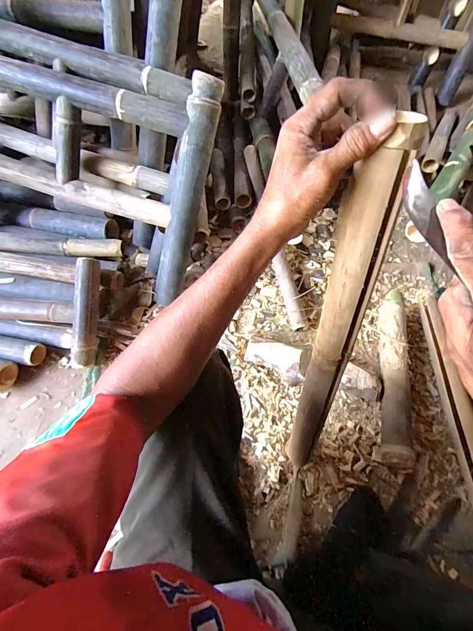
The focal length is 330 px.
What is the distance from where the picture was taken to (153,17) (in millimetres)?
748

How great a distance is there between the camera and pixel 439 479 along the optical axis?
699mm

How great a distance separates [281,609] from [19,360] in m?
0.72

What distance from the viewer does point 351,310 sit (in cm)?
40.2

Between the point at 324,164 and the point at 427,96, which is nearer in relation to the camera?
the point at 324,164

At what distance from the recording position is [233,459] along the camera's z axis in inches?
16.99

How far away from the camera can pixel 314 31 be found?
4.850 feet

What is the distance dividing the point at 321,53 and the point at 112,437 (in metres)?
1.87

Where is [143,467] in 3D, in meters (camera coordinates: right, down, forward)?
(-0.110, 0.180, 0.387)

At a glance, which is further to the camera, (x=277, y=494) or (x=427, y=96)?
(x=427, y=96)

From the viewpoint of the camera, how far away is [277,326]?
89.5cm

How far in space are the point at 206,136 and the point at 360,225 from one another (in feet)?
1.77

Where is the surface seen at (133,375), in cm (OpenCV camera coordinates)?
(-10.1, 5.9, 31.8)

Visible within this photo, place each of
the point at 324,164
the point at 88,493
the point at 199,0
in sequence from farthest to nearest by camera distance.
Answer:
the point at 199,0, the point at 324,164, the point at 88,493

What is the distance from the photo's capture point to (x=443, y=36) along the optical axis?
4.380 feet

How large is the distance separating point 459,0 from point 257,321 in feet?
5.20

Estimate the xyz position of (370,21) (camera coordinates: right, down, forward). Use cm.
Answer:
(59.1, -129.7, 143.8)

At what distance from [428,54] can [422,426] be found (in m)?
1.63

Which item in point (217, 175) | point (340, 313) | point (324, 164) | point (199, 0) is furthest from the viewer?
point (199, 0)

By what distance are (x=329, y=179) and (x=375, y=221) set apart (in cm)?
7.5

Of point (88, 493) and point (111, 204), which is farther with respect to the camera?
point (111, 204)

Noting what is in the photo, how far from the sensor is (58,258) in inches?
36.66

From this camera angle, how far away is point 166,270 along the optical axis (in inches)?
33.53
